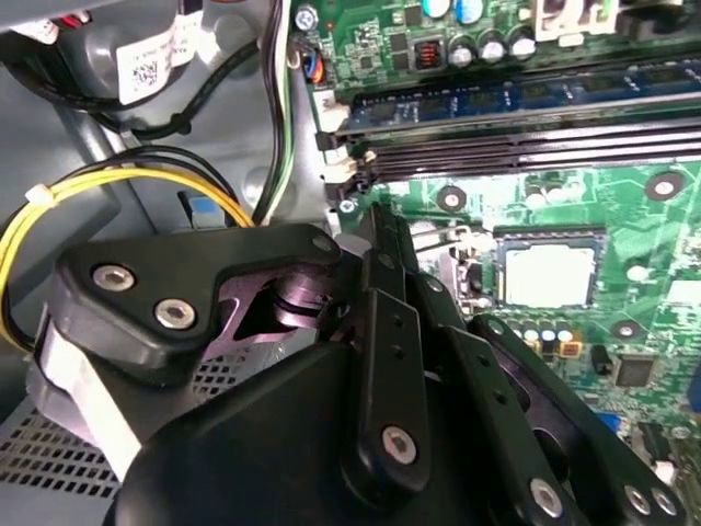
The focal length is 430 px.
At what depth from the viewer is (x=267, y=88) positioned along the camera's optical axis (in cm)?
16.0

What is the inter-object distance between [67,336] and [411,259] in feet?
0.329

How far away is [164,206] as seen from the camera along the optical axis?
0.224 metres

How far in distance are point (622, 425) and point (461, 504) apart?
227 millimetres

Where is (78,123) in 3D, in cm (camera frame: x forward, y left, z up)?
(19.1, 12.1, 6.1)

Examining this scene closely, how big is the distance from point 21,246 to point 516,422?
0.594 feet

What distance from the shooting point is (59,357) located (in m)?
0.073

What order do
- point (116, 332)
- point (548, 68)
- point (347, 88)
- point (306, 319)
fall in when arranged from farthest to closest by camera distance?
point (347, 88)
point (548, 68)
point (306, 319)
point (116, 332)

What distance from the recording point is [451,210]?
0.180m

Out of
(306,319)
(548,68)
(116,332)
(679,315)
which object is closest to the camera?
(116,332)

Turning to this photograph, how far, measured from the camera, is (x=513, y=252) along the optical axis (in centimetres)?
18.0

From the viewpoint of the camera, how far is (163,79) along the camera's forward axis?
0.303ft

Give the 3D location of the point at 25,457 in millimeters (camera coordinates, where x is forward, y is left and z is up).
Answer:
(131, 99, -60)

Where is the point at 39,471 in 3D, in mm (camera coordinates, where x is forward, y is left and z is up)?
(125, 91, -62)

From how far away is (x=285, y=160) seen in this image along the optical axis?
0.173 metres

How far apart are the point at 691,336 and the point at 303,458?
0.210 meters

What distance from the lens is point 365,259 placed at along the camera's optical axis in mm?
121

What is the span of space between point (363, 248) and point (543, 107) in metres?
0.065

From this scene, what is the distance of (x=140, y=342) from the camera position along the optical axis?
0.066m

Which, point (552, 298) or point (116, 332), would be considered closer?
point (116, 332)

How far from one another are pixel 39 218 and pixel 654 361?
28.2cm

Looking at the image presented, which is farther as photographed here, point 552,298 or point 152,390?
point 552,298
